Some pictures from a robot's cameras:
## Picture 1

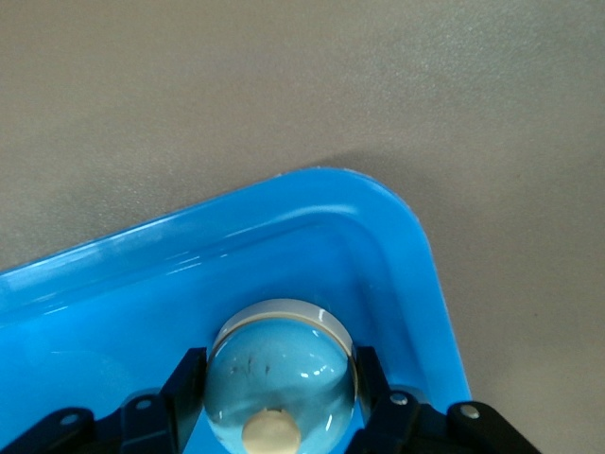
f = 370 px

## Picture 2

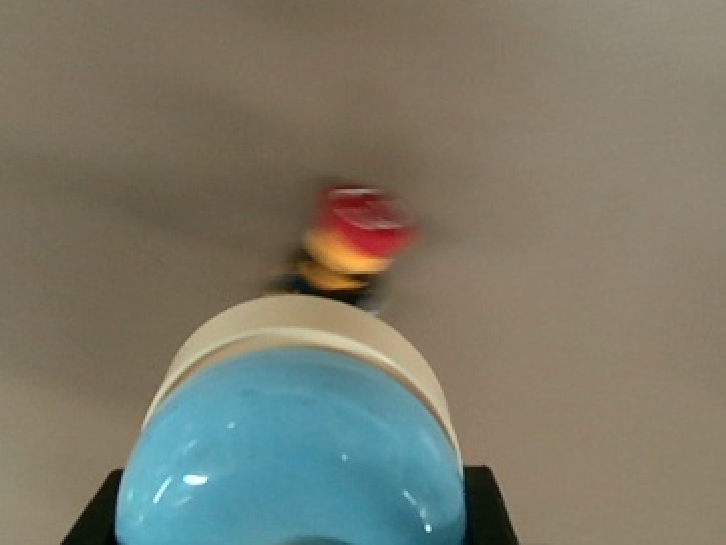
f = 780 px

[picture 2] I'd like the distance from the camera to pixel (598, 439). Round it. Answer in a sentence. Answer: I'd say 37cm.
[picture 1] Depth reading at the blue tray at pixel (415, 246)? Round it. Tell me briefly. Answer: Around 11cm.
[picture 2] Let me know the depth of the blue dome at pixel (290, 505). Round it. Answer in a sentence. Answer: The camera is 11cm from the blue dome at pixel (290, 505).
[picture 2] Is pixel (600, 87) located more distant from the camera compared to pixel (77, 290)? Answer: no
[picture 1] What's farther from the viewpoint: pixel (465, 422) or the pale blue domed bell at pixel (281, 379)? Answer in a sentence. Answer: The more distant is the pale blue domed bell at pixel (281, 379).
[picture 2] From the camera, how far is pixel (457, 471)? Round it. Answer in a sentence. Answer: I'd estimate 13cm.
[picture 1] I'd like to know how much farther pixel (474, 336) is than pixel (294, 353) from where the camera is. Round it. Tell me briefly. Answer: Something like 3cm.
